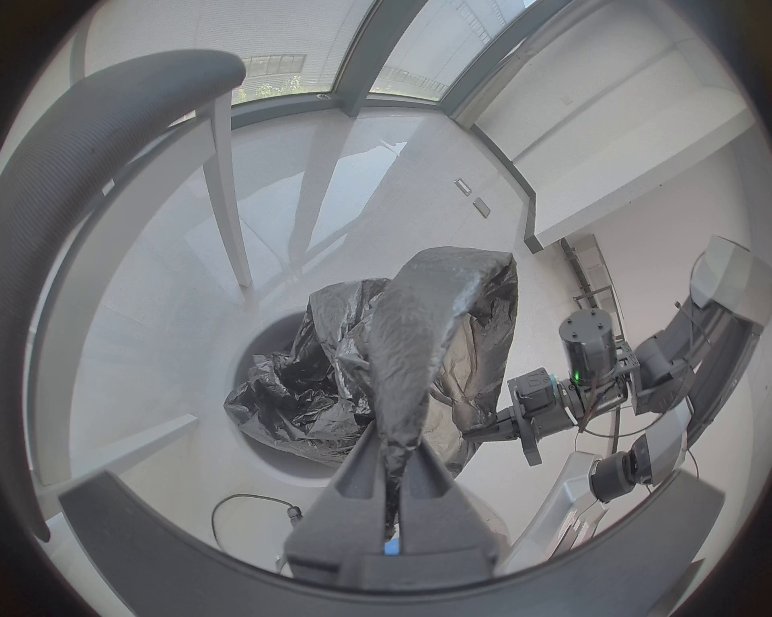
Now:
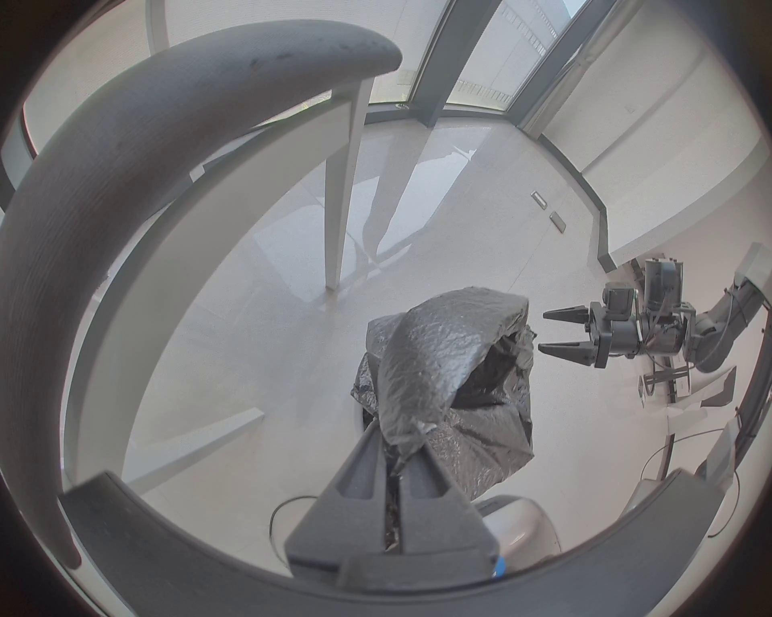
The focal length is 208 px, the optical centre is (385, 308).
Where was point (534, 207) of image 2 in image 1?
[456, 193]
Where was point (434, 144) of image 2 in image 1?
[358, 136]
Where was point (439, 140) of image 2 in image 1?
[363, 132]
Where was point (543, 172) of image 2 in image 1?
[471, 160]
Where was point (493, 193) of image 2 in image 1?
[412, 180]
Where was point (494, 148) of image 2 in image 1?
[420, 136]
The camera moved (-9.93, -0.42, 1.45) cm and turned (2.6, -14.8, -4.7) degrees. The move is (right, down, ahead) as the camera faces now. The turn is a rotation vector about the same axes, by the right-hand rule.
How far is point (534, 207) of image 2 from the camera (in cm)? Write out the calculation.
Same point in image 1: (456, 193)
Lens distortion: too large to triangulate
Estimated depth ≈ 88.4 cm
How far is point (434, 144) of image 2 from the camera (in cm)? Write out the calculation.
Same point in image 1: (358, 136)
Lens distortion: too large to triangulate
Estimated depth ≈ 80.1 cm
